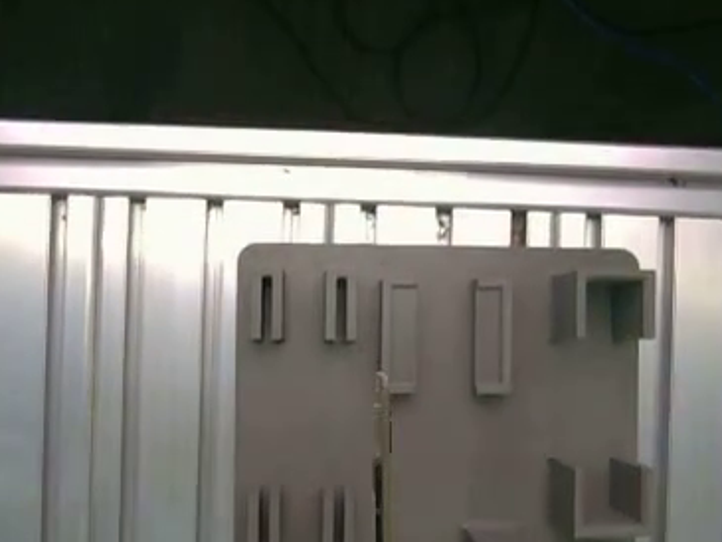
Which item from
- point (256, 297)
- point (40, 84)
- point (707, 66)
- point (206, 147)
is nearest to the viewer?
point (256, 297)

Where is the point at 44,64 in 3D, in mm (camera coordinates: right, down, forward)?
(-493, -321, 1231)

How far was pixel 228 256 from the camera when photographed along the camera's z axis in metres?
0.405

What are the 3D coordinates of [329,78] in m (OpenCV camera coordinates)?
(-0.051, -0.300, 1.257)

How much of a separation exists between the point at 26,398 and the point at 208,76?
932 millimetres

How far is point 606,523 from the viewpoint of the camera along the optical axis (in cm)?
36.8

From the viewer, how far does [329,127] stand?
1.250m

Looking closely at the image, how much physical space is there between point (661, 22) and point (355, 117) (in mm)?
521

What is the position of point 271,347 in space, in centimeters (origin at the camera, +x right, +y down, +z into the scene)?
(-4.5, 3.9, 39.5)

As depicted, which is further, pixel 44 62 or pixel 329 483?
pixel 44 62

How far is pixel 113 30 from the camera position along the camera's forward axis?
1.243 m

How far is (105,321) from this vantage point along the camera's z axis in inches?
15.67

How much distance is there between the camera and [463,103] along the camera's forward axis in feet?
4.165

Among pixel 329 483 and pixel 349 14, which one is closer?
pixel 329 483

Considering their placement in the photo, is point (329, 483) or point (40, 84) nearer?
point (329, 483)

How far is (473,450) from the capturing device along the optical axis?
39.7 centimetres

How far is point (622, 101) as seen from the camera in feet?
4.232

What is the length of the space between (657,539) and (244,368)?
23.6cm

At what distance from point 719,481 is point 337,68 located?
0.976 metres

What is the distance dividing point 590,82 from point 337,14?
417 mm

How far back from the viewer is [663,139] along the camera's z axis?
129.0 cm

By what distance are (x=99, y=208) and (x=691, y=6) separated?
119.4 cm

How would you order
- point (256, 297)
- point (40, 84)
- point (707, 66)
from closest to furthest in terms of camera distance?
point (256, 297) < point (40, 84) < point (707, 66)
